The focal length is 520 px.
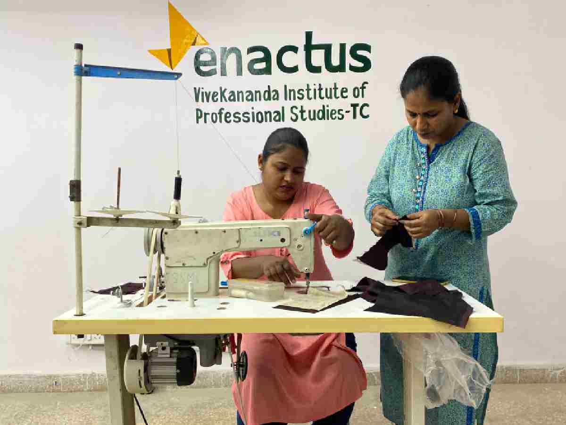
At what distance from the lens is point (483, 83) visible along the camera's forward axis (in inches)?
122

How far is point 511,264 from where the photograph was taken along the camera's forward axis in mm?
3219

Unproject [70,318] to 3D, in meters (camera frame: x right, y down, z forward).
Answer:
(-0.63, 0.32, 1.55)

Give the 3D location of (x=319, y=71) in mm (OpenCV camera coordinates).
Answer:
(218, -841, 3092)

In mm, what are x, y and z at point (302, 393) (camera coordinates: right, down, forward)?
(70, 646, 1854)

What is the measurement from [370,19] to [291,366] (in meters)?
2.13

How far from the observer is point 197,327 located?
1550 mm

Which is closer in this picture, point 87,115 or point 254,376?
point 254,376

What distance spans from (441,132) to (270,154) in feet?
2.26

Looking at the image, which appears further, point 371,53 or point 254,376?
point 371,53

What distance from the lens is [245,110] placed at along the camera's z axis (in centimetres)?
313

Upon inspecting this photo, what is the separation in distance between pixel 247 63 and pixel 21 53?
136 cm

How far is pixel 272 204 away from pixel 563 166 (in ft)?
6.62

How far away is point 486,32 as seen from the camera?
3.07 m

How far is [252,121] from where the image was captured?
3148mm

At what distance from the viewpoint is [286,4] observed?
3082mm

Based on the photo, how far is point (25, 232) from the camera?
3209mm

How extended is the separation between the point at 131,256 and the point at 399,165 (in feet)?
6.17

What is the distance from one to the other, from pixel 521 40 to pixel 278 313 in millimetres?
2455

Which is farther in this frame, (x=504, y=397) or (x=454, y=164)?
(x=504, y=397)

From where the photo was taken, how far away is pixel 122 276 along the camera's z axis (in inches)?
127
